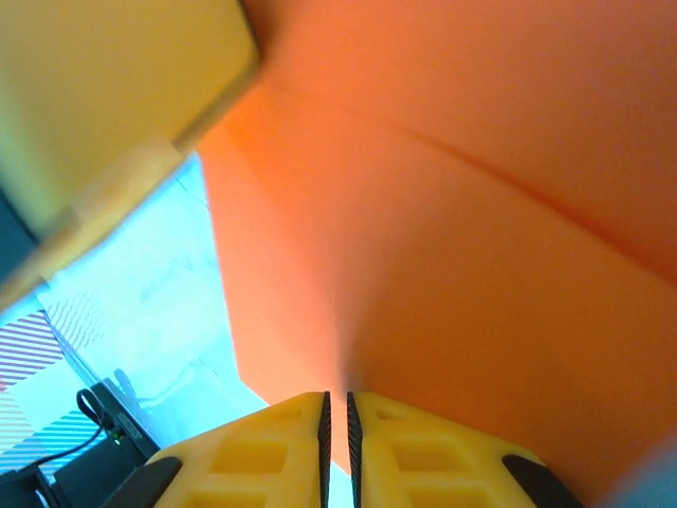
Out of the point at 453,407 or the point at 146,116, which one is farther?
the point at 453,407

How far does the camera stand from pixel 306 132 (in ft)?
0.228

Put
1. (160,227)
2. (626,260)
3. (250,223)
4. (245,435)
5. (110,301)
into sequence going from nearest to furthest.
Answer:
(626,260), (245,435), (250,223), (160,227), (110,301)

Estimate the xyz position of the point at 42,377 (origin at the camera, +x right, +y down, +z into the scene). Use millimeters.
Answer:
(-418, 175, 592)

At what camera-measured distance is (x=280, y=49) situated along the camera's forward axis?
65mm

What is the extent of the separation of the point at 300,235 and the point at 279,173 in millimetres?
13

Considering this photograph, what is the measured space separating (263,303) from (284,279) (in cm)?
1.5

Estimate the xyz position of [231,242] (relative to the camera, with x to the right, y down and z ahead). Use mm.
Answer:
(-25, -3, 103)

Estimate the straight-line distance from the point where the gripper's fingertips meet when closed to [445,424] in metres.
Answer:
0.028

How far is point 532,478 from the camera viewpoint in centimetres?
5.6

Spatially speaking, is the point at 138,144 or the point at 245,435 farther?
the point at 245,435

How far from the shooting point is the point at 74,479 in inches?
13.15

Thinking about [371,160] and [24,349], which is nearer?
[371,160]

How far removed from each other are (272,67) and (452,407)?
2.58 inches

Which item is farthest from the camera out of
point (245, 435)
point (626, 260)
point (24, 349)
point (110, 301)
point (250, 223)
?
point (24, 349)

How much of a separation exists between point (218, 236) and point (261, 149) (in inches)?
1.40

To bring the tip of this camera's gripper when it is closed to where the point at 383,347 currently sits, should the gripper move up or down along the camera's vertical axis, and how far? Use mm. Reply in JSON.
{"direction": "up", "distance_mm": 18}

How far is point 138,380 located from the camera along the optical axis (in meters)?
0.275

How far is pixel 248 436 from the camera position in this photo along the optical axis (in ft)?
0.228

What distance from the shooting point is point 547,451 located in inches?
2.43

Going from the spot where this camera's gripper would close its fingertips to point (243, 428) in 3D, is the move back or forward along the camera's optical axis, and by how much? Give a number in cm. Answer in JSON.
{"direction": "back", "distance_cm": 2.1}

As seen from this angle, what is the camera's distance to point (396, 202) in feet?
0.205

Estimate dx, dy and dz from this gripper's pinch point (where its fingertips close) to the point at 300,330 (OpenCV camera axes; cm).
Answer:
(-0.9, -1.7, 0.5)

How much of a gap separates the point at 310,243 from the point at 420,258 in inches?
0.99

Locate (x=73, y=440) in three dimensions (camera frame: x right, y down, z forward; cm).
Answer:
(-40.4, 28.8, 64.0)

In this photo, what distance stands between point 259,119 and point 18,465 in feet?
2.456

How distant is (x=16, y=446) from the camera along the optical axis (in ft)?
1.918
